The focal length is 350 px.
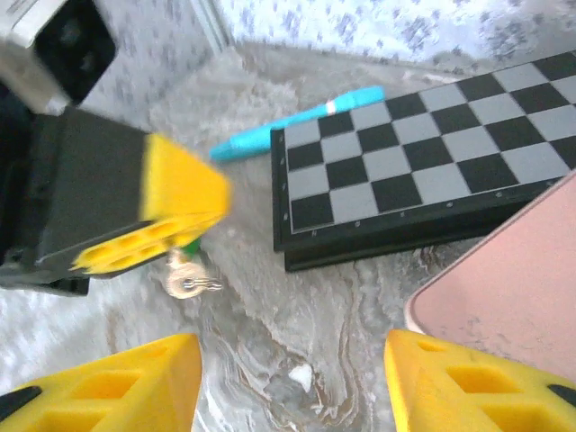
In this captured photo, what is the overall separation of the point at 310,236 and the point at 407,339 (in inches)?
9.32

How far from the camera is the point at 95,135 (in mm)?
128

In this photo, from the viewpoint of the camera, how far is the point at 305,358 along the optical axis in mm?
295

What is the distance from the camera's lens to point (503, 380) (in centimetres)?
6.7

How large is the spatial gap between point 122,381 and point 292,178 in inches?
12.21

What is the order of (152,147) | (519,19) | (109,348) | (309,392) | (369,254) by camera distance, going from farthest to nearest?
(519,19)
(109,348)
(369,254)
(309,392)
(152,147)

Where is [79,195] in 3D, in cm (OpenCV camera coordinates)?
(-7.2, -0.7, 12.1)

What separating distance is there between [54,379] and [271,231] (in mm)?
322

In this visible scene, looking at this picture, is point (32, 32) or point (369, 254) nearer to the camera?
point (32, 32)

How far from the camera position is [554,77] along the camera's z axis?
354 mm

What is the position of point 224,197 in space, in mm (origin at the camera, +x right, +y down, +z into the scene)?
(-27, -8, 147)

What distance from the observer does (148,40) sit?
2.141ft

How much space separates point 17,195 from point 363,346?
25.5cm

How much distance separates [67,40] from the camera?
0.15m

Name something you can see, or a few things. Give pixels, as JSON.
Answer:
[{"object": "key", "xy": [186, 283]}]

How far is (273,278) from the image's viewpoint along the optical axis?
0.35 m

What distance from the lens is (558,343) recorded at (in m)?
0.18

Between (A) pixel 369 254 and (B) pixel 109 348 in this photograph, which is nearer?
(A) pixel 369 254
